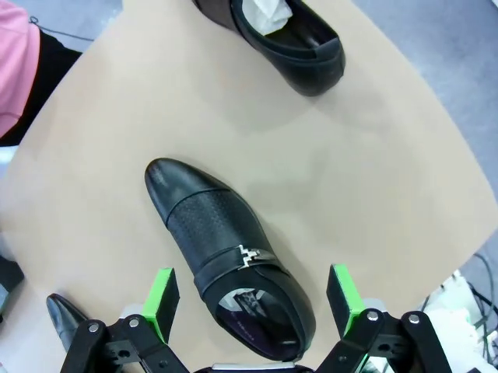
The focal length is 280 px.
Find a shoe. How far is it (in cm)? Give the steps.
Position in the image: (205, 211)
Edges: (194, 279), (264, 235)
Apparent size = √((264 - 194)² + (279 - 235)²) = 83 px
True size ≈ 8.8 cm
Depth = focal length × true size / apparent size = 280 × 8.8 / 83 = 29.7 cm
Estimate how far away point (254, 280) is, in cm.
25.2
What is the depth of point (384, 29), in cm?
106.0
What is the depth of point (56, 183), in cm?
37.7
